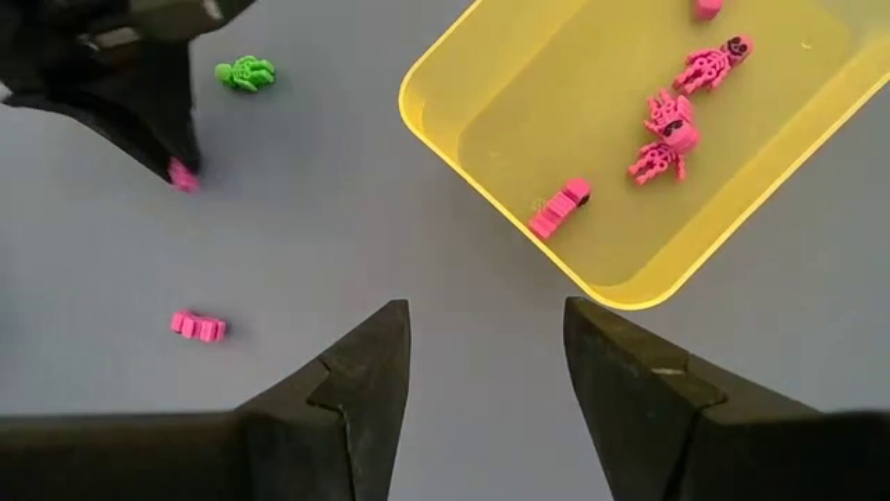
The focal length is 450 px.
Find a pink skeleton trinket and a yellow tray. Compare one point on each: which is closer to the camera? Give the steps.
Pink skeleton trinket: pixel (709, 63), depth: about 20.3 cm
Yellow tray: pixel (526, 89), depth: about 23.2 cm
Compare the depths: 20.3 < 23.2
Closer: pink skeleton trinket
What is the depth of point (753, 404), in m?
0.06
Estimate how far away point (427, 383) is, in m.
0.23
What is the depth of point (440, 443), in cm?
22.1
